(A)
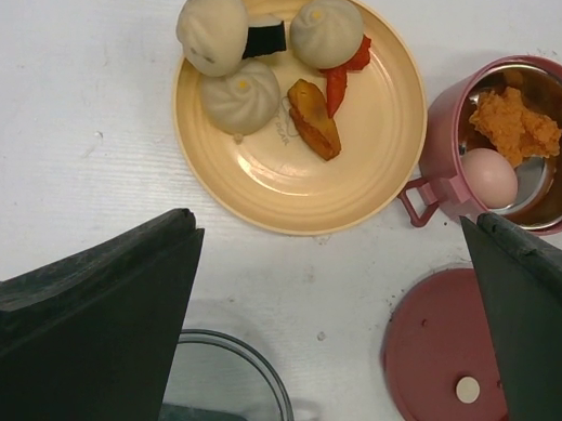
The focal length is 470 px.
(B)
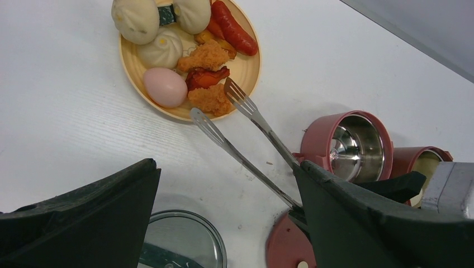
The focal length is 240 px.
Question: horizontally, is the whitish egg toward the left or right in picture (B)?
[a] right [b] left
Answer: [b] left

